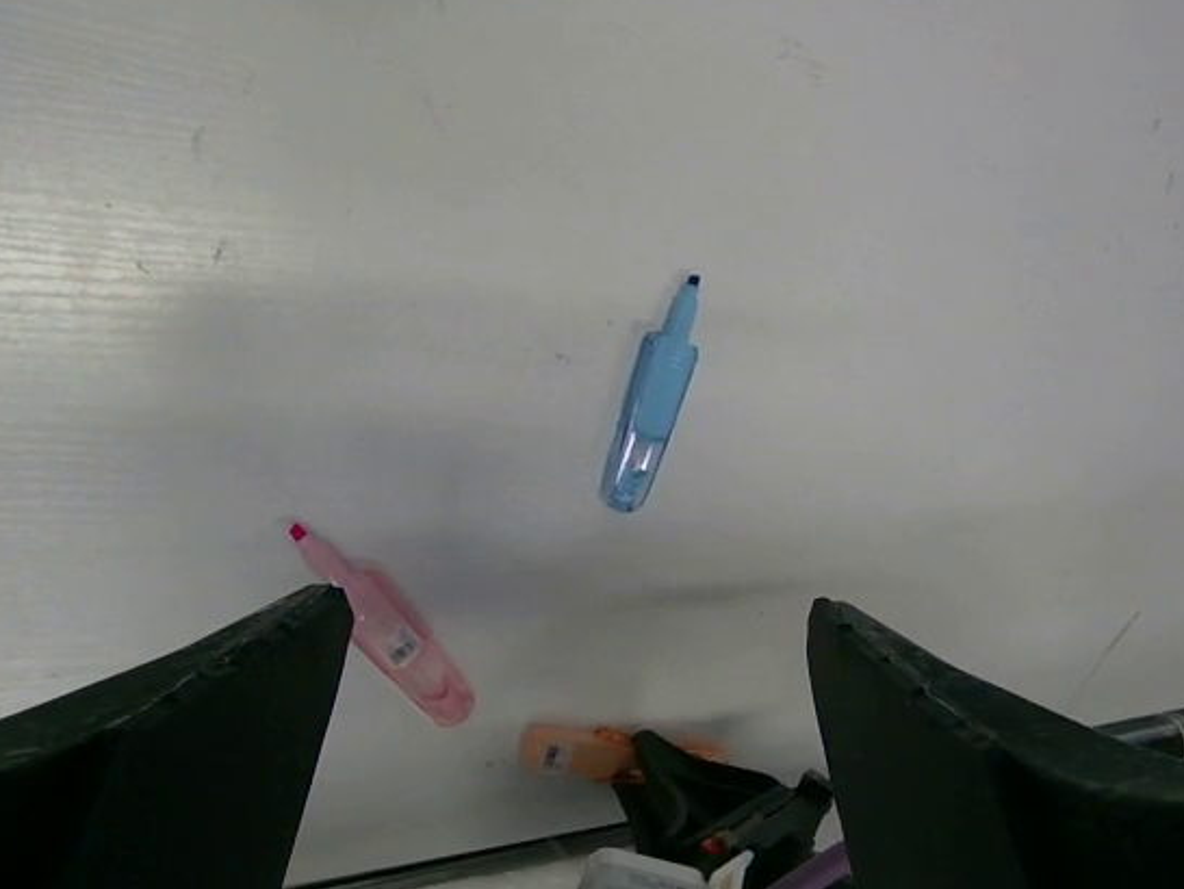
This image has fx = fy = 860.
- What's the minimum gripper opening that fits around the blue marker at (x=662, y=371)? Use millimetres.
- ~25 mm
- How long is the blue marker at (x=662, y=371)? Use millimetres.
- ~114 mm
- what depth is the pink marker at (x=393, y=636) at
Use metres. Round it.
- ~0.36 m
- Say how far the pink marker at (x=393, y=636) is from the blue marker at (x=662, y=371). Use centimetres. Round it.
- ~17 cm
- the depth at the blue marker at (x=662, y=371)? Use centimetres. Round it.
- ~39 cm
